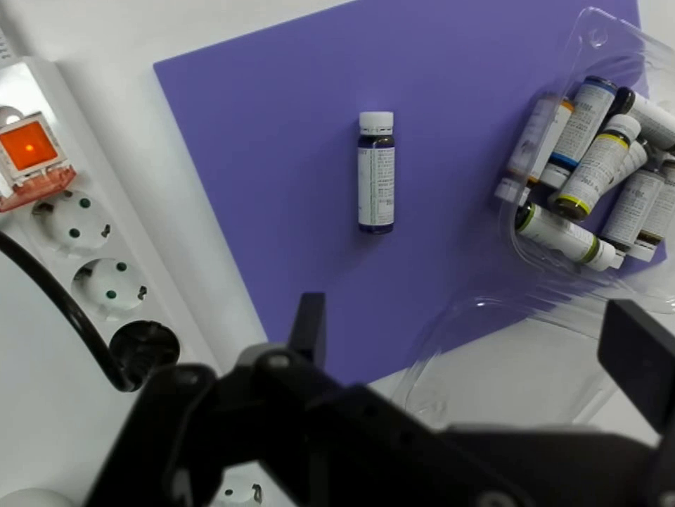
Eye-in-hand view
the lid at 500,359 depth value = 16 in
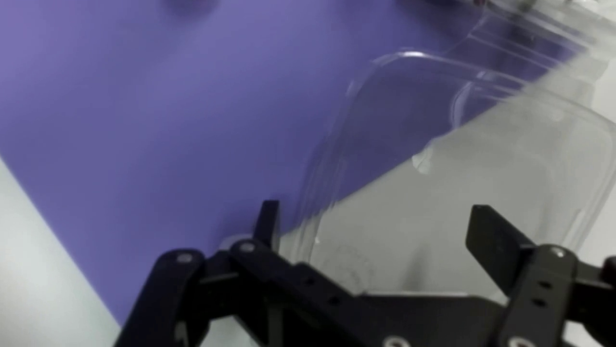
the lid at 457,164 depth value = 8 in
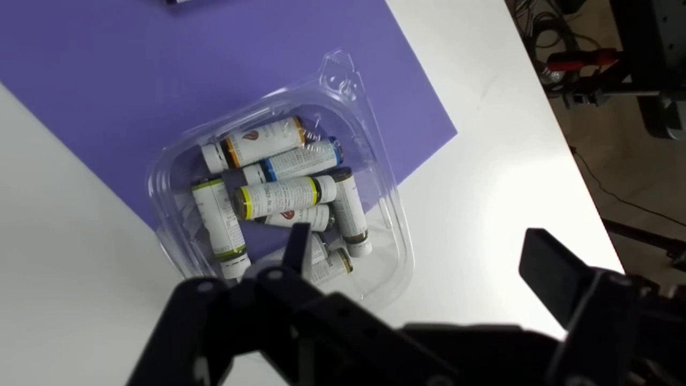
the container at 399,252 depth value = 15 in
